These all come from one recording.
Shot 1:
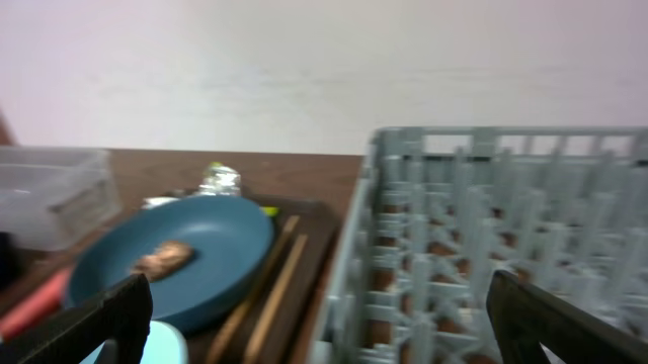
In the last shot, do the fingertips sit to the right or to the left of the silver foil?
right
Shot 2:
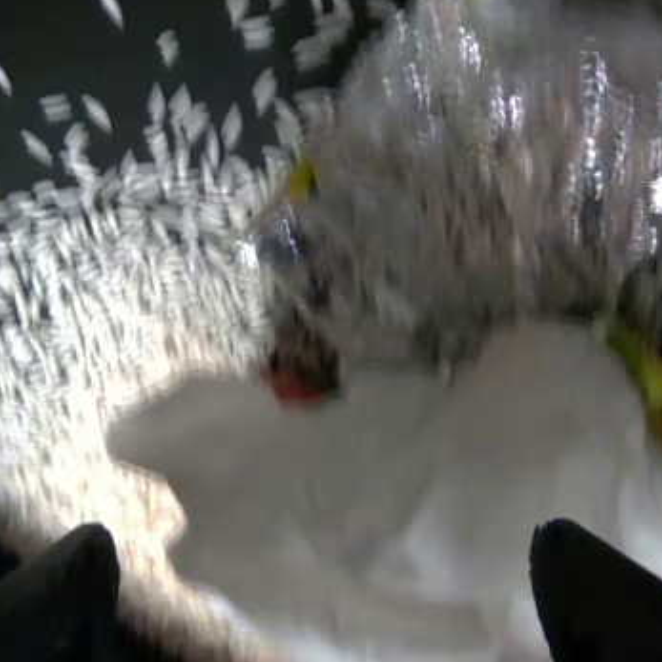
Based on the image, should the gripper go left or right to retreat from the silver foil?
left
